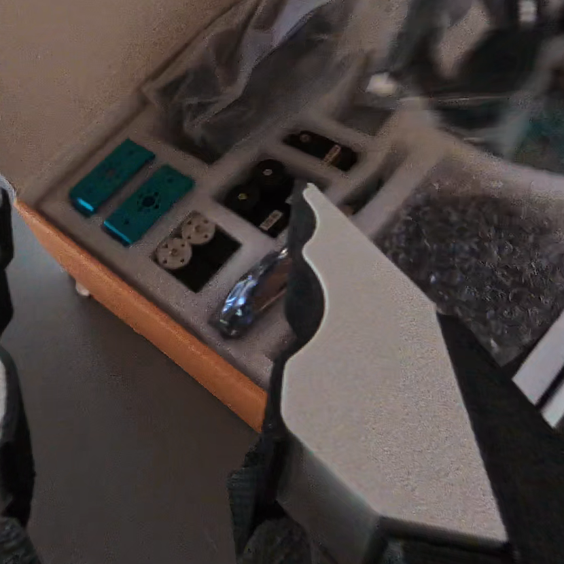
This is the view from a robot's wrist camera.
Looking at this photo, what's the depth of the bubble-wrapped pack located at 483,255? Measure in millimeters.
295 mm

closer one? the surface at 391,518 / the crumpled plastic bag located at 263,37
The surface at 391,518

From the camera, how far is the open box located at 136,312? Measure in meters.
0.291 m

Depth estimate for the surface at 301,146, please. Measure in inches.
13.4 in

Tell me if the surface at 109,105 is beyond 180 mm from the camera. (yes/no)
Yes

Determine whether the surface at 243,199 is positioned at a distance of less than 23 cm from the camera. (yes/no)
No

